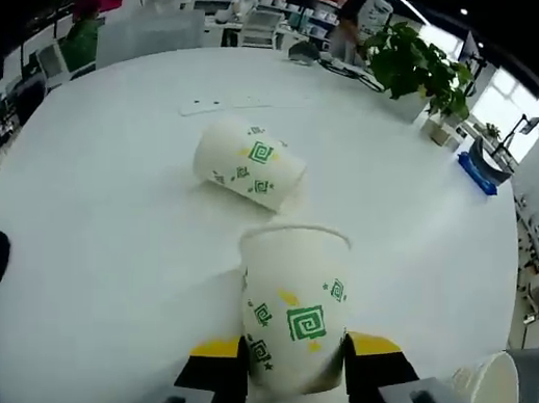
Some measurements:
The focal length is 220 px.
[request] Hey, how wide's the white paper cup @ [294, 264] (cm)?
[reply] 5.1cm
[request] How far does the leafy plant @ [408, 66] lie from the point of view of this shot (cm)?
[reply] 40.4cm
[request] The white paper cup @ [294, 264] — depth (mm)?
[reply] 97mm
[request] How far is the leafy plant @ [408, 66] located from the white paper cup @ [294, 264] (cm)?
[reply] 63.2cm
